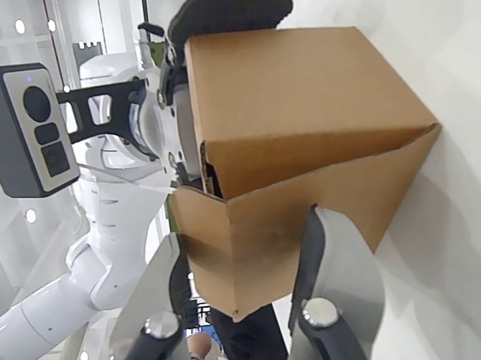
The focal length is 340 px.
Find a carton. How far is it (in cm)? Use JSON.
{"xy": [302, 118], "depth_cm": 10.8}
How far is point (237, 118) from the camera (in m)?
0.110
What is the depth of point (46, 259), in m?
5.671
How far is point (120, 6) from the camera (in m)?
5.407
